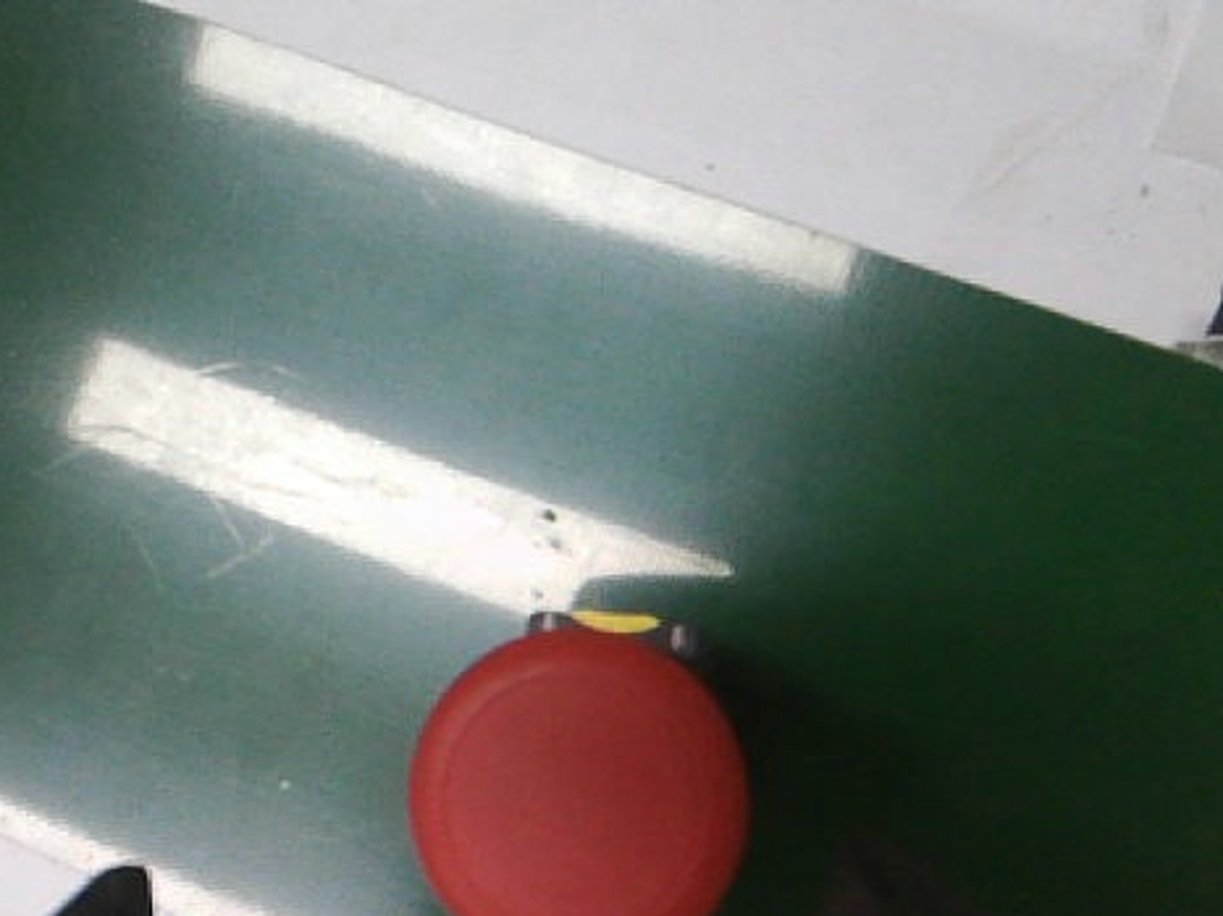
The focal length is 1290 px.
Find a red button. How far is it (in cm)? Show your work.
Position in the image: (578, 801)
Edges: (410, 803), (746, 803)
Size in pixels = 746 − 410 = 336 px
Actual size ≈ 4.0 cm
Depth = focal length × actual size / size in pixels = 1290 × 4.0 / 336 = 15.4 cm
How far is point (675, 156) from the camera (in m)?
0.287
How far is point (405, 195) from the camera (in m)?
0.225
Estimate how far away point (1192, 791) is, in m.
0.202
